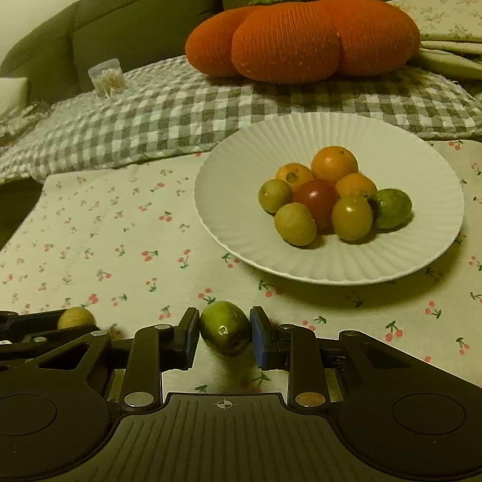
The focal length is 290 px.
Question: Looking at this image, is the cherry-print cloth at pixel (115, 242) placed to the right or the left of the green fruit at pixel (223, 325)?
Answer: left

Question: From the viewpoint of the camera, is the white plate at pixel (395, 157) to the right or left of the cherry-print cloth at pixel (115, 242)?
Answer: right

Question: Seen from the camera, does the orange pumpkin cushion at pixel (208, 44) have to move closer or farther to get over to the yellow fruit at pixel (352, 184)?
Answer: closer

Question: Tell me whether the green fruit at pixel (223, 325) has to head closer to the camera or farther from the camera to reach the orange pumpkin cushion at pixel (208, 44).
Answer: farther

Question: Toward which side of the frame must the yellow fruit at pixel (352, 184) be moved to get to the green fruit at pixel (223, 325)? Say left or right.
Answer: left

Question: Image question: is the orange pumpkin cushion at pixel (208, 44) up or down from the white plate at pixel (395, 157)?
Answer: up

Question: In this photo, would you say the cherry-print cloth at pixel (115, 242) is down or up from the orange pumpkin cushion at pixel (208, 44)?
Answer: down

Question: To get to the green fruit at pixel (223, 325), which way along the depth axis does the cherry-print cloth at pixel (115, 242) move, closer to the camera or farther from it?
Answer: closer

